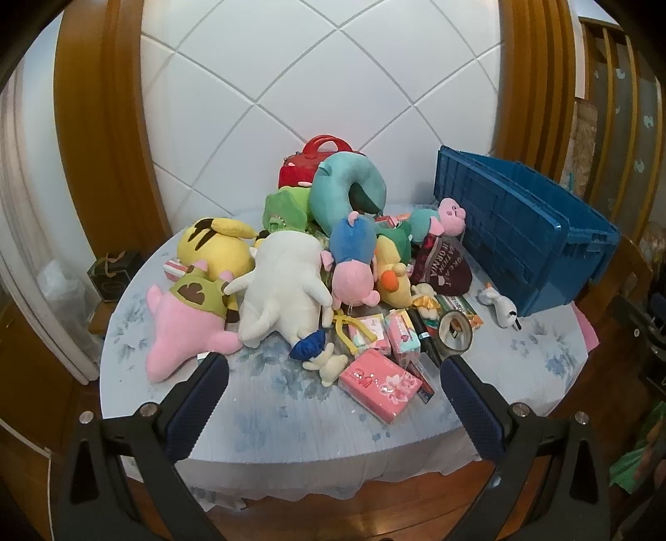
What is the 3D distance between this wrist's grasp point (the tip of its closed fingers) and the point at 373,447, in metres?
0.324

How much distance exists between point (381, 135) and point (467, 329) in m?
0.782

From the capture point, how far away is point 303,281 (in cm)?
47.0

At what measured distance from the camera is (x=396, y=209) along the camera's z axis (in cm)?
100.3

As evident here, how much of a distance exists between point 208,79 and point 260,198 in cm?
54.6

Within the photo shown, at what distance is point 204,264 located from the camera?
1.700 feet

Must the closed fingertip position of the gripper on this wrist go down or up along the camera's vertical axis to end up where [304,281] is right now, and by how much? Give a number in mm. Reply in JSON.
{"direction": "up", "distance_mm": 34}

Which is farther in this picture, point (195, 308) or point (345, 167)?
point (345, 167)

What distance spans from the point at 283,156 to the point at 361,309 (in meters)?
0.676

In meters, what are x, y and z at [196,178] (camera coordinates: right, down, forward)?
(-0.542, -0.413, 0.859)

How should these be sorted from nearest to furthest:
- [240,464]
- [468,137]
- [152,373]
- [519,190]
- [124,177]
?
[240,464], [152,373], [519,190], [124,177], [468,137]

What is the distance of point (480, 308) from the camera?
22.51 inches

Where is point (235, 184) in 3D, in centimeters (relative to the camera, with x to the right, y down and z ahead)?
(-38.1, -38.4, 91.1)

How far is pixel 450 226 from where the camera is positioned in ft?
2.158

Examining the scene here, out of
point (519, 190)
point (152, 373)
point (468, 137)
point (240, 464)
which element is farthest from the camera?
point (468, 137)

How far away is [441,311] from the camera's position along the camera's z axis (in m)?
0.541

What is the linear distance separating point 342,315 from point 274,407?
223 millimetres

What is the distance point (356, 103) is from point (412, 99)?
0.750 feet

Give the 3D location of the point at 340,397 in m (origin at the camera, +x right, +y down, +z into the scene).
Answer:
(0.015, 0.203, 0.418)

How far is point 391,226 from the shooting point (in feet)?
2.163

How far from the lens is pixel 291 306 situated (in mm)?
461

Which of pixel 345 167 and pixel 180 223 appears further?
pixel 180 223

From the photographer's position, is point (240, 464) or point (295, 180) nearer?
point (240, 464)

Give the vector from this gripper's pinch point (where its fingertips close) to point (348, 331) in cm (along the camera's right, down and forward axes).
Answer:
(3.2, 6.1, 35.7)

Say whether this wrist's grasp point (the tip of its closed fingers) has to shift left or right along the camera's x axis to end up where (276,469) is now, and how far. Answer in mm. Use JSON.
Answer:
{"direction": "left", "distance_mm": 92}

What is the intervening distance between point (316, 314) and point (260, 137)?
0.719 m

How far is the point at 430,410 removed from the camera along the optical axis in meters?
0.389
